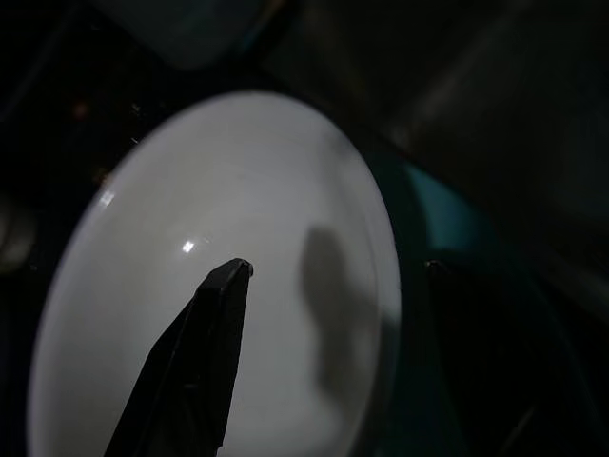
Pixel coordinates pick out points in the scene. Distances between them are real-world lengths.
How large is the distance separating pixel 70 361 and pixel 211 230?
0.082 m

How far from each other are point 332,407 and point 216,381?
6.4 cm

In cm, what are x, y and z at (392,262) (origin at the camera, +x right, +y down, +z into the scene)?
(2.0, 0.8, 9.4)

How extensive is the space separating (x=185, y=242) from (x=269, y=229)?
0.048m

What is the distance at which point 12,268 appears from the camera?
30.9 cm

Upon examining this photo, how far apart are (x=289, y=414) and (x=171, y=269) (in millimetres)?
87

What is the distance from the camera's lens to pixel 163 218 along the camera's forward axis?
0.177 metres

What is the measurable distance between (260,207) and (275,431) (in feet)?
0.279

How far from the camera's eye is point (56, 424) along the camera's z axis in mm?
154

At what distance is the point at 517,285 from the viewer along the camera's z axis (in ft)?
0.335

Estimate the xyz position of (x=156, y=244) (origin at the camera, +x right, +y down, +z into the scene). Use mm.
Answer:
(-71, 7, 179)

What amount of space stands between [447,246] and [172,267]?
123 mm

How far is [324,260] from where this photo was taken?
0.137 m

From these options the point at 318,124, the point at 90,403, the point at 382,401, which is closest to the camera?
the point at 382,401

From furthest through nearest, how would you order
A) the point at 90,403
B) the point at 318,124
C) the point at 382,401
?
the point at 90,403 → the point at 318,124 → the point at 382,401

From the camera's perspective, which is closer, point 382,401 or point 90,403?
point 382,401

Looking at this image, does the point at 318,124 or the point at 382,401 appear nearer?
the point at 382,401

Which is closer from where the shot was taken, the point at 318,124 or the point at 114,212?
the point at 318,124

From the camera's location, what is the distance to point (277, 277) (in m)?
0.151

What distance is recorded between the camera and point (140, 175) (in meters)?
0.169

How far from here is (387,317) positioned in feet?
0.296

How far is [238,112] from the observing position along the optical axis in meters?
0.142

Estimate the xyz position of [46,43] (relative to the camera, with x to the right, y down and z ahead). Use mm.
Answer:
(-217, -154, 318)
